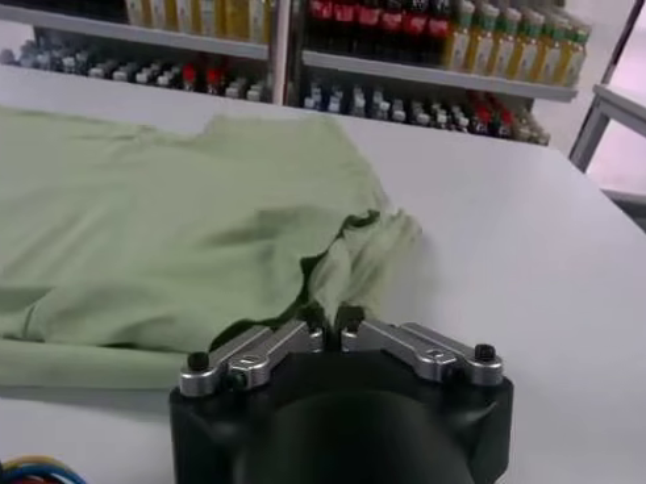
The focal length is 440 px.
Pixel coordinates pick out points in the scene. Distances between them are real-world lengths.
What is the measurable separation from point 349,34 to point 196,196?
3.768 feet

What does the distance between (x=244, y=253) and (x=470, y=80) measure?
1.266 m

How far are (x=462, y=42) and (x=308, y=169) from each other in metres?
1.104

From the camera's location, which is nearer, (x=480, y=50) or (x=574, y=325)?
(x=574, y=325)

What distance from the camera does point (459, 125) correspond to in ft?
4.724

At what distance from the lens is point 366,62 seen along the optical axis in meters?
1.326

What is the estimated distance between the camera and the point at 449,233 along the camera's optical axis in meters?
0.399

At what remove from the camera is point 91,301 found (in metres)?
0.250

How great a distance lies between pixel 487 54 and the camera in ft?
4.367

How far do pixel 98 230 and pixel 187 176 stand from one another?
0.110 meters

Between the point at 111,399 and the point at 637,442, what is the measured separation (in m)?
0.287

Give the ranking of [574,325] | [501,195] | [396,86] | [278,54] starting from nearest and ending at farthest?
1. [574,325]
2. [501,195]
3. [278,54]
4. [396,86]

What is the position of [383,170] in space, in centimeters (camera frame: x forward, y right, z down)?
(49.6, 7.0, -8.2)

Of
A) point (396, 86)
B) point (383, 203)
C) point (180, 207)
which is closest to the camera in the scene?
point (180, 207)

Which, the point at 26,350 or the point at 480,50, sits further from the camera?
the point at 480,50

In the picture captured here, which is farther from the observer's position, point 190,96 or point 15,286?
point 190,96

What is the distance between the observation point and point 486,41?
1.306 metres

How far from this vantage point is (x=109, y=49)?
63.33 inches

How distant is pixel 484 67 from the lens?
1.351 metres

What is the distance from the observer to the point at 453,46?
4.346 feet

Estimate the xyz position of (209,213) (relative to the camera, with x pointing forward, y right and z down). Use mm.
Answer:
(356, -91, -23)

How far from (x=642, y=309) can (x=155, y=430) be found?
0.362 m

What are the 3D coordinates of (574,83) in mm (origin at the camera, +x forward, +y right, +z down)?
(1358, 807, -508)
